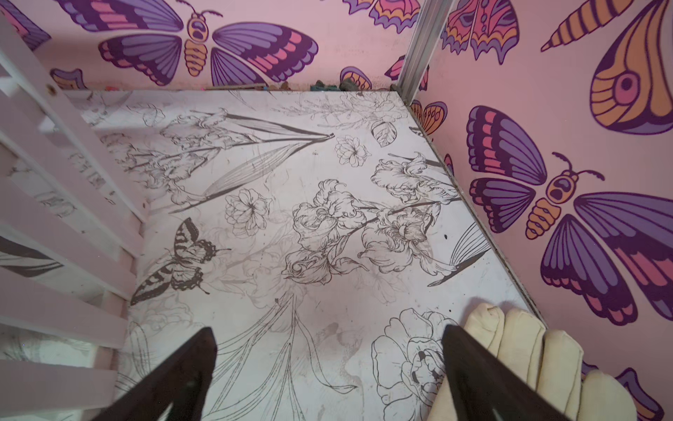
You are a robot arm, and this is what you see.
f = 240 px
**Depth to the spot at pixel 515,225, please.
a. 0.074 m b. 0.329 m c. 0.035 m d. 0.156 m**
b. 0.329 m

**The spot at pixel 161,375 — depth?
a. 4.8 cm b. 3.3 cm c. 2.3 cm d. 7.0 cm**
d. 7.0 cm

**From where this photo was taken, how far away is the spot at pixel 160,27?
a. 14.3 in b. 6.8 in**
a. 14.3 in

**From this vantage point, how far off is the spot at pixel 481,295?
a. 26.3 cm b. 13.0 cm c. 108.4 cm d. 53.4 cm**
a. 26.3 cm

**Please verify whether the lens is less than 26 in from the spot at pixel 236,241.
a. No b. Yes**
b. Yes

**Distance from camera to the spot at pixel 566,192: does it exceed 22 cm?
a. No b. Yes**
b. Yes

